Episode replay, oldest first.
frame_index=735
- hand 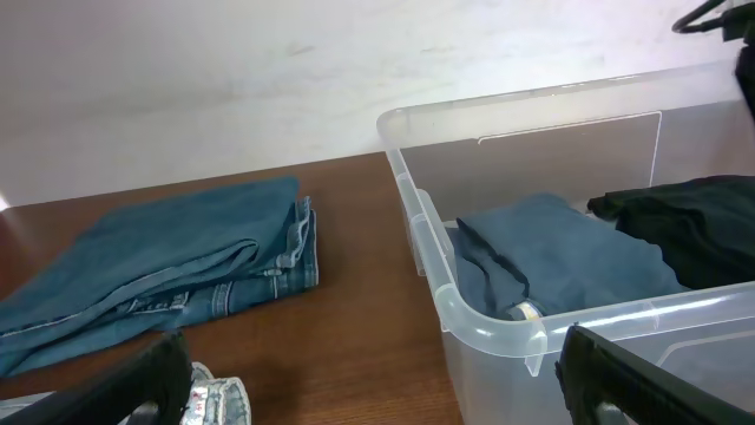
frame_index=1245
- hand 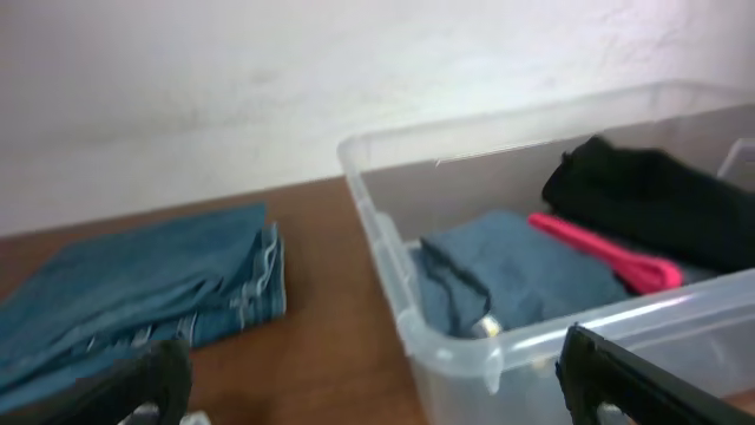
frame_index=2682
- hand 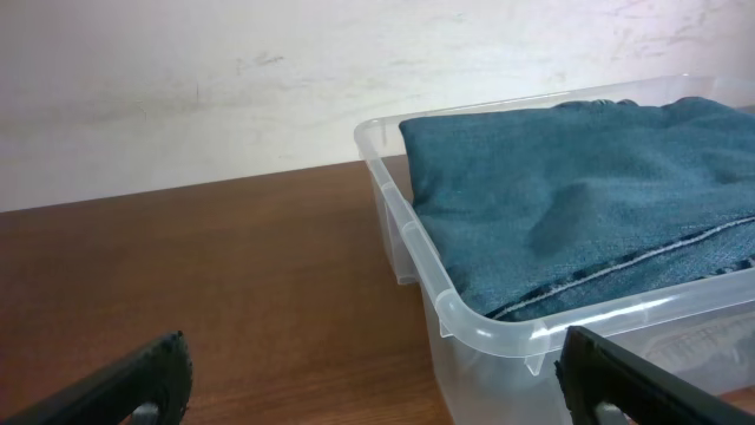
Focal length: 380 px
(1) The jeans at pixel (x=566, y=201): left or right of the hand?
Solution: Right
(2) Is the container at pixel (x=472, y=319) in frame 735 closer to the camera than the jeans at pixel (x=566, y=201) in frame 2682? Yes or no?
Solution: Yes
